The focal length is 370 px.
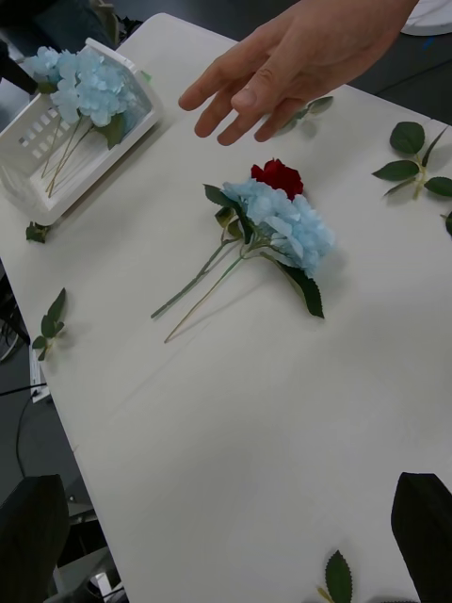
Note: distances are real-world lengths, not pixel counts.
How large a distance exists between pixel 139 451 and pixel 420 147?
57.1 centimetres

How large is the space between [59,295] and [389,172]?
605 mm

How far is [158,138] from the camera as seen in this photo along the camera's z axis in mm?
784

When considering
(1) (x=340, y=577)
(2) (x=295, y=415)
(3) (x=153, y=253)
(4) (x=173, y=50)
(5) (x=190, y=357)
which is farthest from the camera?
(4) (x=173, y=50)

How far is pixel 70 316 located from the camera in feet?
2.247

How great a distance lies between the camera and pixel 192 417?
50.2 cm

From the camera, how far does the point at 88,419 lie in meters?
0.574

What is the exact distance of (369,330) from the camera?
0.449 meters

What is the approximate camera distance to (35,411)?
162.3 centimetres

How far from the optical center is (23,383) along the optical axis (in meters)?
1.761

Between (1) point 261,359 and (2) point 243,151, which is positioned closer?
(1) point 261,359

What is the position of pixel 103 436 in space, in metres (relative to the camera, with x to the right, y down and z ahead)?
(-0.177, 0.200, 0.551)

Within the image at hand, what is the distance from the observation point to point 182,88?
0.824 m

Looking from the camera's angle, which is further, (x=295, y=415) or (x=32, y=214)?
(x=32, y=214)

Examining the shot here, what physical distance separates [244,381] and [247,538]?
7.10 inches

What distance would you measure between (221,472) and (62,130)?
88.4 centimetres

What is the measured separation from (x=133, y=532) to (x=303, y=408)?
0.274 metres

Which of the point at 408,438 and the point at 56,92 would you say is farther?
the point at 56,92

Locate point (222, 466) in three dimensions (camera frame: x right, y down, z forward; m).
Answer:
(0.002, 0.204, 0.459)

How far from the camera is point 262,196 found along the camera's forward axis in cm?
45.7

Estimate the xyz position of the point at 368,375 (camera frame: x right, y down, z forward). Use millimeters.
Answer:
(171, 85, 430)

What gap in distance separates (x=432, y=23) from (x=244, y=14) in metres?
1.170

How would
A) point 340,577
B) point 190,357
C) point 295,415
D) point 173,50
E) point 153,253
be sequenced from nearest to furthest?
point 340,577 < point 295,415 < point 190,357 < point 153,253 < point 173,50
